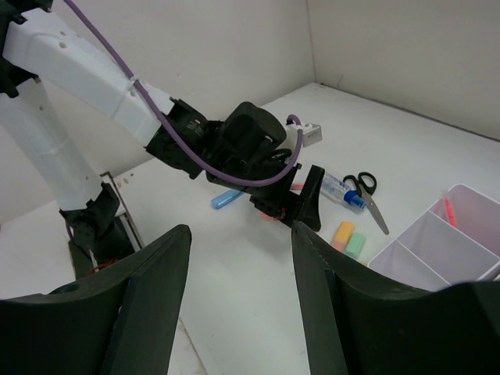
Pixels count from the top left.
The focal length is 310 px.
Along the gripper's pointing direction, the organiser @ (434,255) lies ahead of the fingertips by 11.1 cm.
The distance from the fingertips to the orange highlighter @ (346,228) is 39.9 cm.
The lateral move that lines the hand up with the organiser @ (434,255) is 25.0 cm right.
